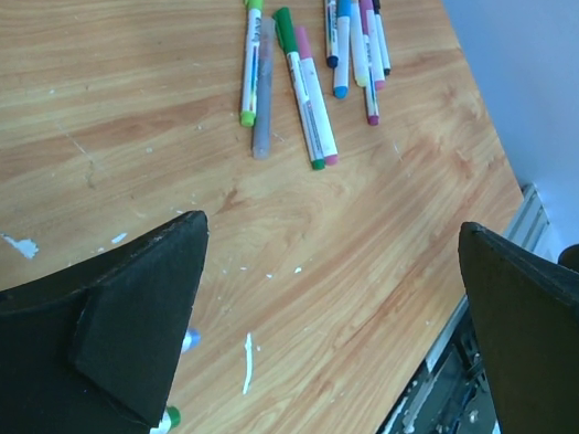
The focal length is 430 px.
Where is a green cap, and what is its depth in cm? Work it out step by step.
Location: (283, 19)
Edge pixels: (280, 9), (289, 52)
Size in pixels = √((289 - 280)² + (52 - 9)²) = 44 px
Actual size ≈ 3.8 cm
Distance from the camera = focal length × actual size / size in pixels = 430 × 3.8 / 44 = 37.1 cm
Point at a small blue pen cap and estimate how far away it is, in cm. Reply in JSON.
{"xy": [344, 0], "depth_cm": 43.5}
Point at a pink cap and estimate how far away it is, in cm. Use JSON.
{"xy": [302, 41], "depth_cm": 36.7}
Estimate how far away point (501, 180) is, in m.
0.638
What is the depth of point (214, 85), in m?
0.300
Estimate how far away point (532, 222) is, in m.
0.685
